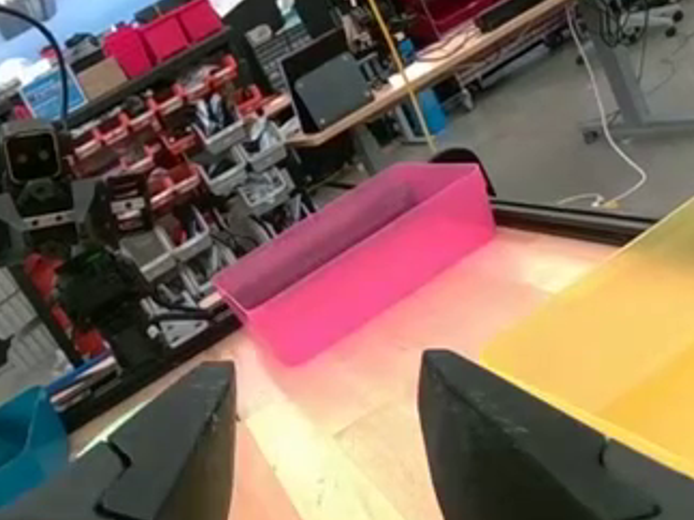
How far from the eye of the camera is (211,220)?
2.415 meters

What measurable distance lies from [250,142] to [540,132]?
82.61 inches

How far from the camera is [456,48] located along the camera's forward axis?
2.598 metres

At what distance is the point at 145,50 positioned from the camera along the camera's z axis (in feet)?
7.337

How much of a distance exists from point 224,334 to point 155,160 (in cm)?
174.0

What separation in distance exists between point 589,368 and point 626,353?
23 mm

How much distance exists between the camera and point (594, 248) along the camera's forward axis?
1.832 ft

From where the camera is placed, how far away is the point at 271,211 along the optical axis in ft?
8.066

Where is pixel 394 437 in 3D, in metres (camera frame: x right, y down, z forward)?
(0.028, 0.112, 0.449)

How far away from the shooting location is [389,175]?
807 mm

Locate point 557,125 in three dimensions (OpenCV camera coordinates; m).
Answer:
(1.095, -0.711, 3.848)

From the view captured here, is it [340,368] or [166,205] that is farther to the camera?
[166,205]

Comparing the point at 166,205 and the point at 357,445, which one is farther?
the point at 166,205

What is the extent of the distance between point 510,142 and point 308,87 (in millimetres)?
1925

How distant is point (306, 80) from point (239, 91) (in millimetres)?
235

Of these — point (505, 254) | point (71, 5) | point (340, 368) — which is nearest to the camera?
point (340, 368)

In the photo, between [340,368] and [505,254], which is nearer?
[340,368]

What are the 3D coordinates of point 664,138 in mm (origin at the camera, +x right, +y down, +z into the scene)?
(1278, -495, 3009)

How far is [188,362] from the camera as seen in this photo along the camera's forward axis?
0.744 m

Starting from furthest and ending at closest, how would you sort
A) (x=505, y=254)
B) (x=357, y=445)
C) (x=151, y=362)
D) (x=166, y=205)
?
(x=166, y=205) > (x=151, y=362) > (x=505, y=254) > (x=357, y=445)

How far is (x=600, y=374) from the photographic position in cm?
38.5

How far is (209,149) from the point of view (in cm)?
228.2

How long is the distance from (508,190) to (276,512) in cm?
304.3
